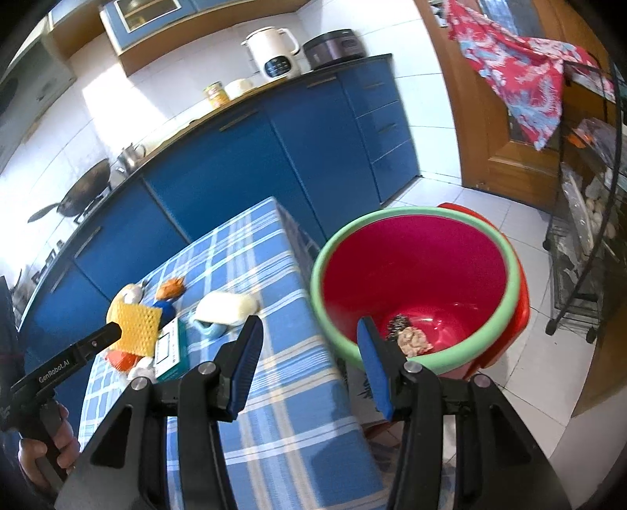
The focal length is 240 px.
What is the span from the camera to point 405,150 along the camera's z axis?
1.179m

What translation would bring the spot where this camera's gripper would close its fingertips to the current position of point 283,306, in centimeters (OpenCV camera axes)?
(-3.3, 1.6, 13.6)

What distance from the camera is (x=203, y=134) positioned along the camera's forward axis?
0.637m

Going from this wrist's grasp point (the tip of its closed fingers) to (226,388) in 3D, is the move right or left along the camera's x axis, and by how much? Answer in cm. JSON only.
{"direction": "left", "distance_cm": 2.8}

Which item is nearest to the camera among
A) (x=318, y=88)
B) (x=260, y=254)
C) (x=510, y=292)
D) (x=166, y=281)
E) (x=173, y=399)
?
(x=173, y=399)

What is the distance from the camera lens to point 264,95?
0.688 meters

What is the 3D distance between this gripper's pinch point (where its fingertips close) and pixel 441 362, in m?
0.121

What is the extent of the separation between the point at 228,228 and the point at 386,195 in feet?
3.172

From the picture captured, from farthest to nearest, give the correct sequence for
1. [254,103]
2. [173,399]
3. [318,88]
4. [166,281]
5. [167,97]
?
[167,97] > [318,88] > [254,103] > [166,281] > [173,399]

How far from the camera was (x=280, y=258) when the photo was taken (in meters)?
0.334

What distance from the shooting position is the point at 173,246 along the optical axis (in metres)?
0.720

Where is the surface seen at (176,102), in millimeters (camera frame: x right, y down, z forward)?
(-691, -802, 884)

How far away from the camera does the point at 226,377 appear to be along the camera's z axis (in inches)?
2.71

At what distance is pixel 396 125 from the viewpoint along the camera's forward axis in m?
1.076

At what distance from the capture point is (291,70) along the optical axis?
2.559ft

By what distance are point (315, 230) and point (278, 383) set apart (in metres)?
0.876

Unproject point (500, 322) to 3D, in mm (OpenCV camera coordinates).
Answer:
(162, 54, 155)

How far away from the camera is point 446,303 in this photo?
0.404 m

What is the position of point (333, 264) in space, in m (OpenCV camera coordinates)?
(0.029, 0.006, 0.322)

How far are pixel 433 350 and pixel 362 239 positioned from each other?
0.845 ft

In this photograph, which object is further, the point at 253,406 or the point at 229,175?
the point at 229,175

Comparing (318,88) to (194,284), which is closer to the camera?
(194,284)

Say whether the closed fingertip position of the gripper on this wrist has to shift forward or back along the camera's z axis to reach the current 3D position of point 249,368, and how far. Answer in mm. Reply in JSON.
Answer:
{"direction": "back", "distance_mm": 46}

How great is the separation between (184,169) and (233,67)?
82.3 cm

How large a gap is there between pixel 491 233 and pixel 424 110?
1130 millimetres

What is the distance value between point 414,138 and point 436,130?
16.2cm

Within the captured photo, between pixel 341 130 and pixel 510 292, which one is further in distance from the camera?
pixel 341 130
